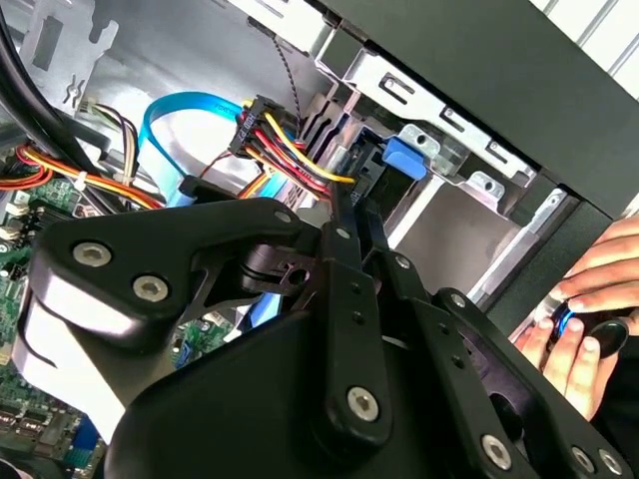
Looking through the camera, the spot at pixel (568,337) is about 0.371 m away.
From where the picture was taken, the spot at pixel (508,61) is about 0.126 m away.
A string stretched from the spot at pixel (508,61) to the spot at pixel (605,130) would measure 0.048 m.
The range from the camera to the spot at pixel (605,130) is 0.140 m.
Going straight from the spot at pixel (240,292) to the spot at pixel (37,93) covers 0.133 m.
